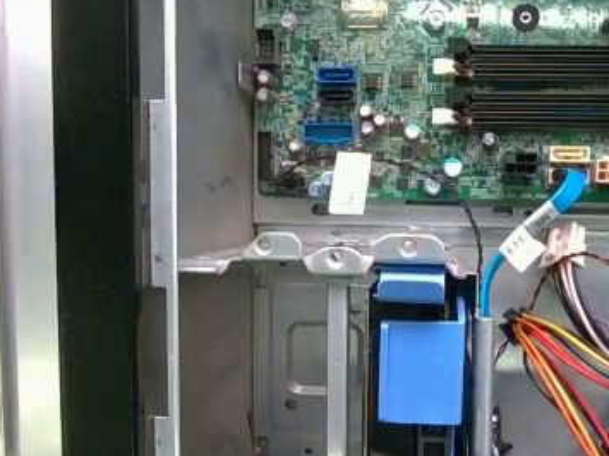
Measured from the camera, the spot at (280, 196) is 32 centimeters away.
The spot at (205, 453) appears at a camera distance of 25 centimeters.
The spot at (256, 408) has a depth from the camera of 33 centimeters.
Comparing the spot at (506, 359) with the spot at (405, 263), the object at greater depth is the spot at (506, 359).
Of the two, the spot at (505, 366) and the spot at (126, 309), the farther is the spot at (505, 366).
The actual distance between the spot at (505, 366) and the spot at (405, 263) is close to 17 centimeters.
